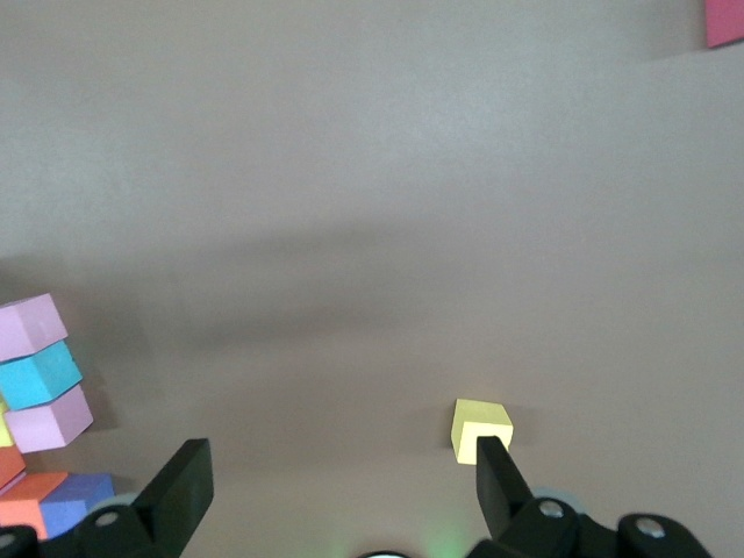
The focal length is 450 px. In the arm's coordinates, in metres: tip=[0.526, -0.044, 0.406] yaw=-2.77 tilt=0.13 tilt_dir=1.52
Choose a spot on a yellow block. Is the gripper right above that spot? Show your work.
Yellow block: pixel (477, 417)
Spot straight below the gripper: (380, 251)
Error right in the image: about 0.122 m
Error up in the image: about -0.207 m
Image right, in the arm's axes = (cos(yaw), sin(yaw)) = (cos(-2.77), sin(-2.77)) = (-0.932, -0.363)
Image up, in the arm's axes = (-sin(yaw), cos(yaw)) = (0.363, -0.932)
Move = error right * image right + error up * image up = 0.122 * (-0.932, -0.363) + (-0.207) * (0.363, -0.932) = (-0.189, 0.149) m
Target = tip + move = (0.526, -0.044) + (-0.189, 0.149) = (0.337, 0.105) m
Length of the move = sqrt((-0.189)^2 + 0.149^2) = 0.241 m
Lined up (within 0.02 m)? 0.241 >= 0.02, so no
